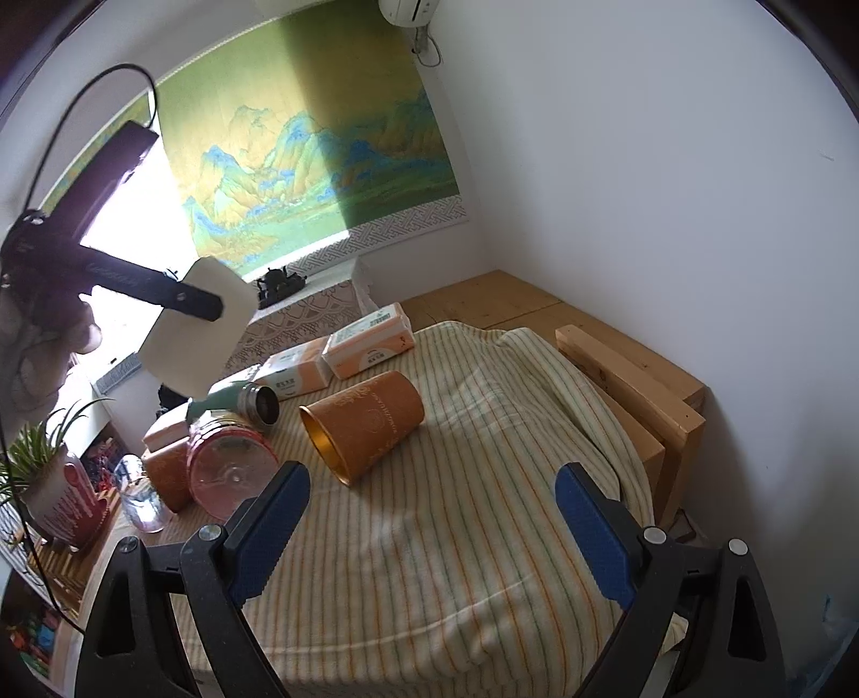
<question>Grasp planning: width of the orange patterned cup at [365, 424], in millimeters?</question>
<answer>Just about 60 mm.</answer>
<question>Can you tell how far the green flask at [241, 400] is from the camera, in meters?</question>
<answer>Roughly 0.322 m.</answer>
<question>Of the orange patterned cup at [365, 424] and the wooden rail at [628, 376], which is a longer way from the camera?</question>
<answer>The wooden rail, by depth.</answer>
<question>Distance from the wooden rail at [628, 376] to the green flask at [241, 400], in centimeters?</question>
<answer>I'd say 41.1 cm.</answer>
